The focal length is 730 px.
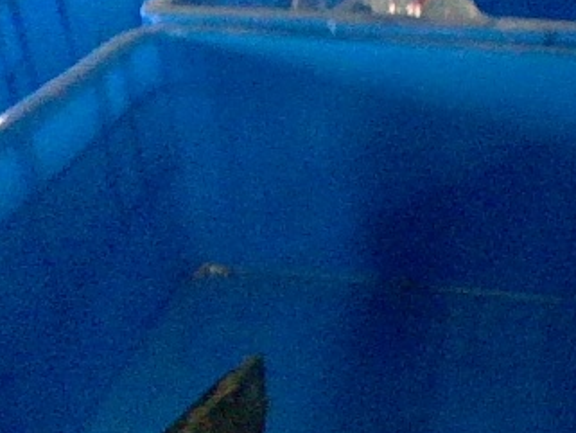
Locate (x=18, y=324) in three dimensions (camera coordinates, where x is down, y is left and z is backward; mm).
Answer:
(45, 109, -323)

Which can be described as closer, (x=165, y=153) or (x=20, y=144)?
(x=20, y=144)

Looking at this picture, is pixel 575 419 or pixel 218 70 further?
pixel 218 70

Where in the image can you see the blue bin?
(418, 56)

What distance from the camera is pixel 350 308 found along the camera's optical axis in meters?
0.44

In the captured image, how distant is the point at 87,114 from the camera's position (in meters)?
0.36

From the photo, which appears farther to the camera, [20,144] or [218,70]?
[218,70]

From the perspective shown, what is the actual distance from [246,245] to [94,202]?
123 mm

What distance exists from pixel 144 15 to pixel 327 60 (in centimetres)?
11.5

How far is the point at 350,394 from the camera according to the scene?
1.264ft

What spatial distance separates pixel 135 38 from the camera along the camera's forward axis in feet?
1.33

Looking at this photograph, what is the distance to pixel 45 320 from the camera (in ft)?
1.12

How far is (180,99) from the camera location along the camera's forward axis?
43.1 centimetres

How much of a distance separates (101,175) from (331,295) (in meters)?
0.15

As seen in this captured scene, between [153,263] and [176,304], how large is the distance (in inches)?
1.46

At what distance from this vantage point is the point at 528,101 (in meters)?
0.38

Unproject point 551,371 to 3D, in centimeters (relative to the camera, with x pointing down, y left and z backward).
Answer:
(8.5, -14.4, -37.9)

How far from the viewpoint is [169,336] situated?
43.4 cm
